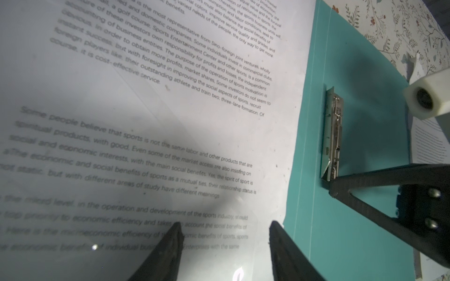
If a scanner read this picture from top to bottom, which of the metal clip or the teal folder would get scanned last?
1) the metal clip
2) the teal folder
2)
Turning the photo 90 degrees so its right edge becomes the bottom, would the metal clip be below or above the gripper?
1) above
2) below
2)
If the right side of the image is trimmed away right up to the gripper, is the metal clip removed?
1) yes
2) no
1)
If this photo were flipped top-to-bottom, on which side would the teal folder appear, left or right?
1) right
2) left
1)
